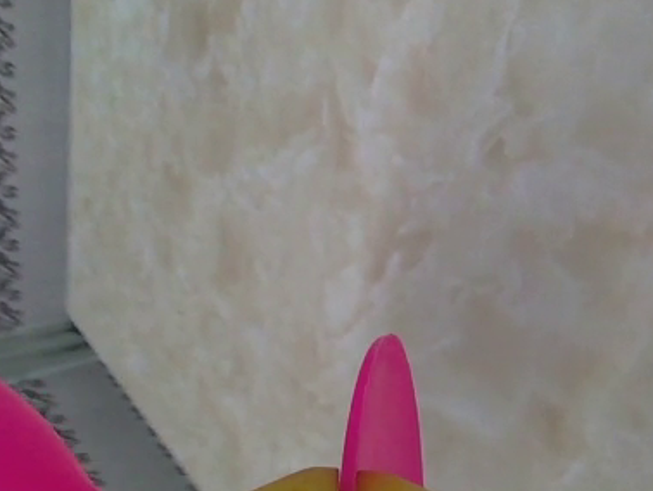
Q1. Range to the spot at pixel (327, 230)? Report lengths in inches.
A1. Roughly 14.5 in.

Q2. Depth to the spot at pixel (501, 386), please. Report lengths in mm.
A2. The spot at pixel (501, 386) sits about 294 mm away.

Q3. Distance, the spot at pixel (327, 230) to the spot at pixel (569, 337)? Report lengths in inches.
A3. Somewhere around 5.8 in.

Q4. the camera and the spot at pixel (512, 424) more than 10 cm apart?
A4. Yes

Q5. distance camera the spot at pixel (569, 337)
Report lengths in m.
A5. Estimated at 0.264 m.

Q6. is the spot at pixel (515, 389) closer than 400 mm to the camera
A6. Yes

